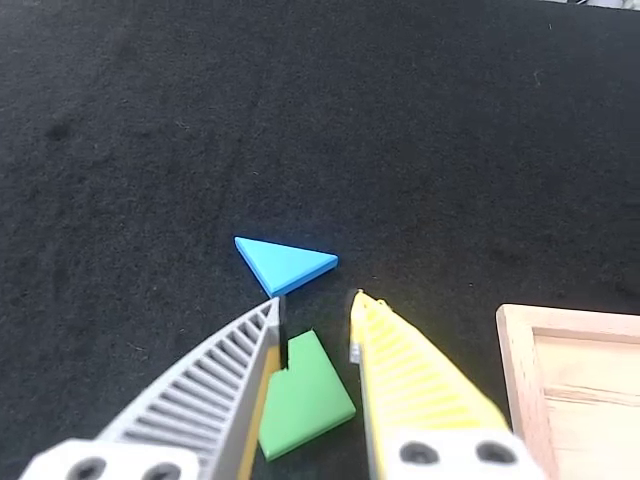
What depth does the camera see point (212, 143) at? Roughly is fine.
Answer: 22 cm
How far back from the lens is the blue triangle at (286, 263)? Roughly is fine.
Answer: 17 cm
What's the depth to point (148, 218)? Roughly is fine.
Answer: 19 cm
From where the camera sits, does point (292, 135) lie nearer than point (311, 439)?
Answer: Nope
From the camera, how far is point (328, 195)? Roughly is fine.
Answer: 20 cm
How far from the camera would you say point (595, 39) is? Roughly is fine.
Answer: 28 cm
